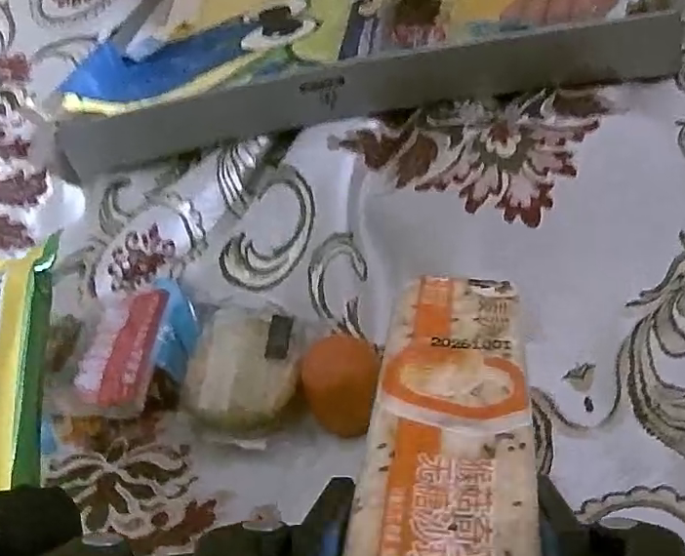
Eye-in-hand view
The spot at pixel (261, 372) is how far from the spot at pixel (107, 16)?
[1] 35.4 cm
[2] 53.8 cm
1
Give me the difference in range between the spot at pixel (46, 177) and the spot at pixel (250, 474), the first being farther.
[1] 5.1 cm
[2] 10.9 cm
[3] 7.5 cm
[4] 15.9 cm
4
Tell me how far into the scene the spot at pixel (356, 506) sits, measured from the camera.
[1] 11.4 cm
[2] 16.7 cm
1
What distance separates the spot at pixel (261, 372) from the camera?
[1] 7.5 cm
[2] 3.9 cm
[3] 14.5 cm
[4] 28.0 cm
4
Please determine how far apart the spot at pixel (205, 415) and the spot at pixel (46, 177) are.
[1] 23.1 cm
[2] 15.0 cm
1
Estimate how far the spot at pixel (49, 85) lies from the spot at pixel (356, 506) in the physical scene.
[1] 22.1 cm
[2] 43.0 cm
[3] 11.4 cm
2
